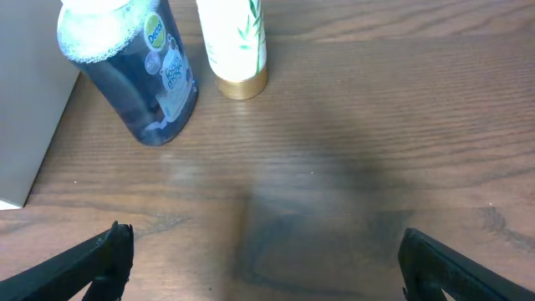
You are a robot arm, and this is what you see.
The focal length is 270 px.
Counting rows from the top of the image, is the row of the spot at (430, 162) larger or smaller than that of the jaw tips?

Smaller

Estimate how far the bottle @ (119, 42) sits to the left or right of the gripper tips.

Left 82 mm

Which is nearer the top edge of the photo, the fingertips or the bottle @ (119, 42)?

The bottle @ (119, 42)

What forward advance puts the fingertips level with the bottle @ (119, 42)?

About 90 mm

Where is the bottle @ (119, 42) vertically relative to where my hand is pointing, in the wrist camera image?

Up 63 mm

